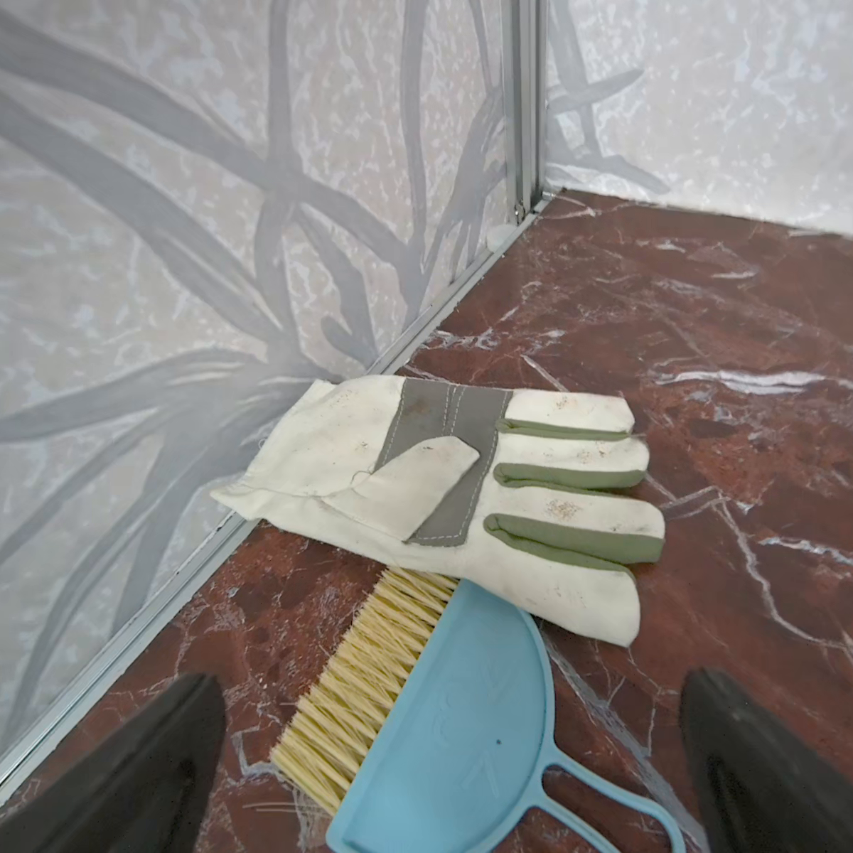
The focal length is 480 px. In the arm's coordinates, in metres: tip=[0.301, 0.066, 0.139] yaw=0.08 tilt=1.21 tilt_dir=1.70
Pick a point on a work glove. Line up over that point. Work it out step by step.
Work glove: at (441, 478)
Where the gripper would land: (489, 789)
Offset right in the picture ≈ -0.019 m
Offset up in the picture ≈ 0.138 m
Picture right, in the arm's axes = (cos(yaw), sin(yaw)) = (cos(0.08), sin(0.08)) = (0.997, 0.080)
Picture up, in the arm's axes = (-sin(yaw), cos(yaw)) = (-0.080, 0.997)
Move = offset right · picture right + offset up · picture up = -0.019 · (0.997, 0.080) + 0.138 · (-0.080, 0.997) = (-0.030, 0.136) m
Goal = tip + move = (0.301, 0.066) + (-0.030, 0.136) = (0.271, 0.202) m
Length of the move = √((-0.030)² + 0.136²) = 0.139 m
Lined up already (within 0.02 m)? 0.139 ≥ 0.02, so no
